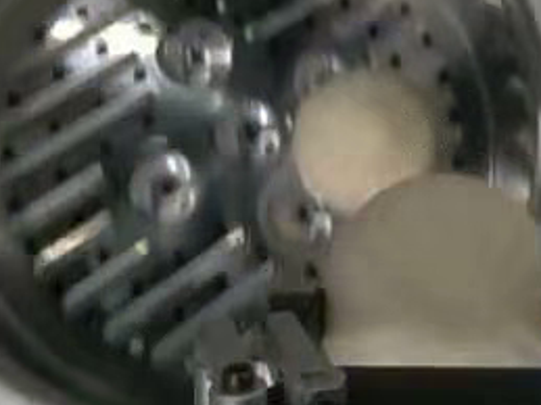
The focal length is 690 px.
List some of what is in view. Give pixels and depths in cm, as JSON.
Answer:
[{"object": "held baozi", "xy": [433, 272], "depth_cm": 20.7}, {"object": "perforated basket", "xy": [44, 205], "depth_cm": 37.0}]

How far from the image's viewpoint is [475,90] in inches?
14.85

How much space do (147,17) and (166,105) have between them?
5.1cm

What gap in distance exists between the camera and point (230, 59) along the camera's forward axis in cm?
38.4

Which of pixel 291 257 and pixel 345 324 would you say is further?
pixel 291 257

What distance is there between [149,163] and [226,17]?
0.300ft

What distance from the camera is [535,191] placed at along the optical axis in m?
0.311

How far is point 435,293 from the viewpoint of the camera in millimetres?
205

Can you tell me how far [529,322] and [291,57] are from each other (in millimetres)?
228

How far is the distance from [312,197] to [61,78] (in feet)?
0.475

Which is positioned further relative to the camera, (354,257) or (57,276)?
(57,276)

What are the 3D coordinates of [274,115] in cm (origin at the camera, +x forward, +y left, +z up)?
(38.0, -0.3, 4.8)

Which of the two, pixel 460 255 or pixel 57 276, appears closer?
pixel 460 255

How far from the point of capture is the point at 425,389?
0.516ft

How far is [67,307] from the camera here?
36.3cm

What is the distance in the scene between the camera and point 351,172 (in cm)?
34.0

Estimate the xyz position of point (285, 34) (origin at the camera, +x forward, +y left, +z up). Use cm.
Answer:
(38.7, -0.9, 9.5)

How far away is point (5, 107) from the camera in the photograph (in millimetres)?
376
